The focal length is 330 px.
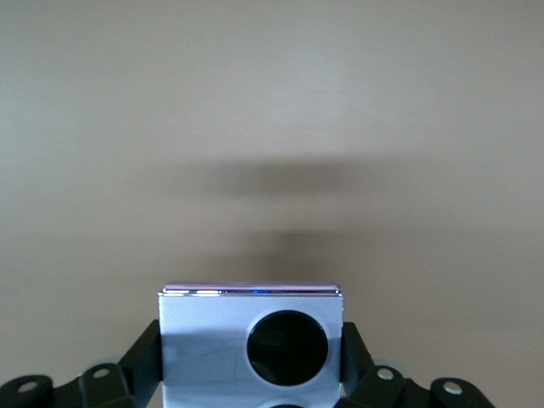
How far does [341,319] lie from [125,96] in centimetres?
24.9

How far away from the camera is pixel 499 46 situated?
0.798ft

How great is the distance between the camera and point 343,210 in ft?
0.919

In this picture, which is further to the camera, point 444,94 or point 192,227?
point 192,227

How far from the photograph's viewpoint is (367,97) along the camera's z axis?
25.9 cm

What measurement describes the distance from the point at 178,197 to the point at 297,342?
0.196 metres

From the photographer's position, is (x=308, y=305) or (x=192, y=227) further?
(x=192, y=227)

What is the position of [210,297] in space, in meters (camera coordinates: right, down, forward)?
(-0.025, 0.035, 0.129)

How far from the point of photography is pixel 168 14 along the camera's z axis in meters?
0.256

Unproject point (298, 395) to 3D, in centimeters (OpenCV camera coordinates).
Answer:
(1.0, 7.5, 13.0)

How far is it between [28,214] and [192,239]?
0.157m

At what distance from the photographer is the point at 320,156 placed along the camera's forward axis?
0.272 m

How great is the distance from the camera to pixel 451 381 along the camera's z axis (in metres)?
0.100

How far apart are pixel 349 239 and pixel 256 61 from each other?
0.165 meters

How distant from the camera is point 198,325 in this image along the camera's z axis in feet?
0.425

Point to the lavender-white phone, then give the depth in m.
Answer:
(251,343), 0.128 m

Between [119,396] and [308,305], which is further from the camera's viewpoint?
[308,305]

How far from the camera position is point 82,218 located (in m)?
0.300
